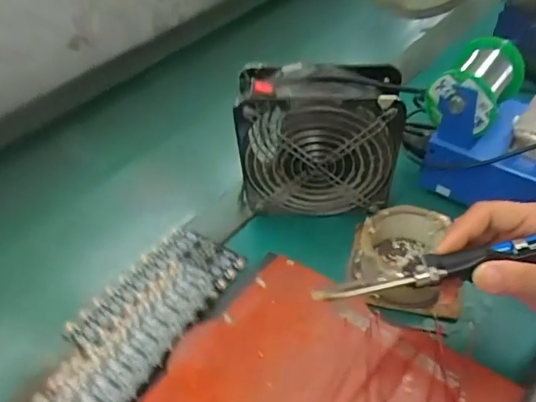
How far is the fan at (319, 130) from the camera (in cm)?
45.0
